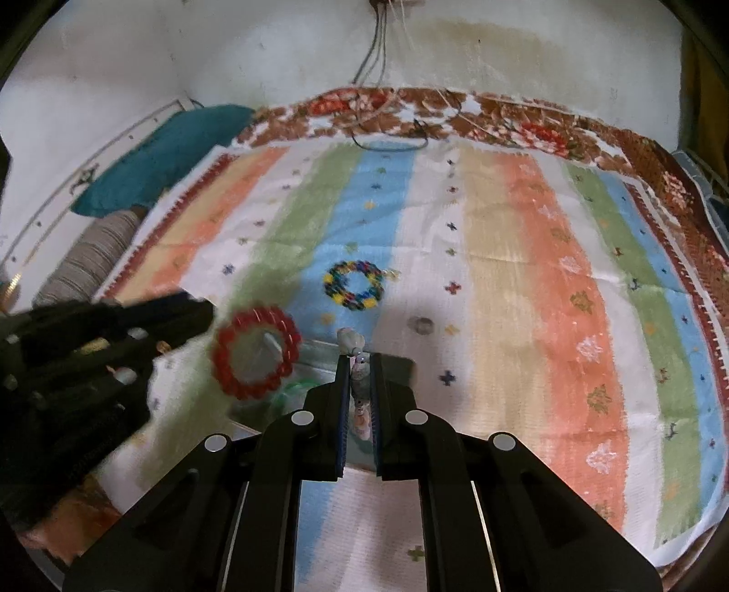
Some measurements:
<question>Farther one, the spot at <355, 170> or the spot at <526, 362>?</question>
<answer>the spot at <355, 170></answer>
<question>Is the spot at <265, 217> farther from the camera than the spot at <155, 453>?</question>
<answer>Yep</answer>
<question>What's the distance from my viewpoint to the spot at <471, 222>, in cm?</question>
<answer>The camera is 39.8 cm from the spot at <471, 222>.</answer>
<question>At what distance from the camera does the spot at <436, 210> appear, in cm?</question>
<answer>Looks like 41.9 cm.</answer>
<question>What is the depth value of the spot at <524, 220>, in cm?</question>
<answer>Around 39.5 cm.</answer>
